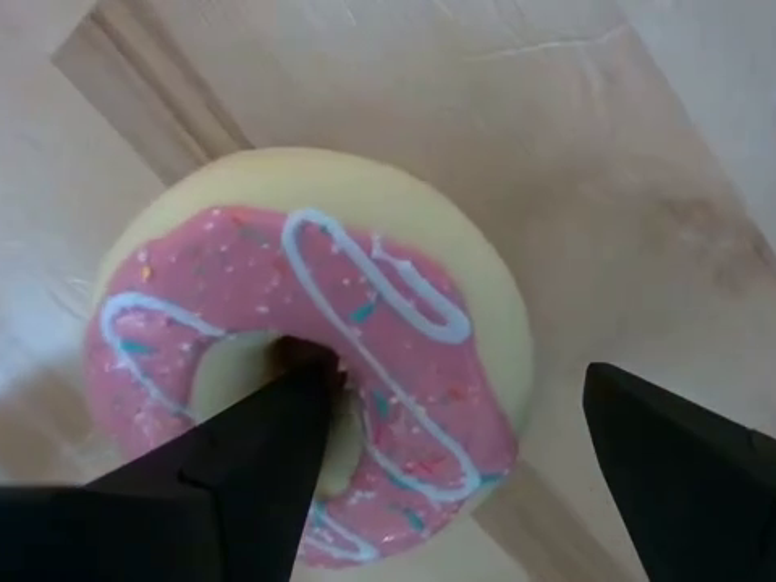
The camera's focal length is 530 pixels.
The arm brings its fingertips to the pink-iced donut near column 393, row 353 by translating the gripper 0.5 inches left, 0.7 inches up and 0.8 inches back.
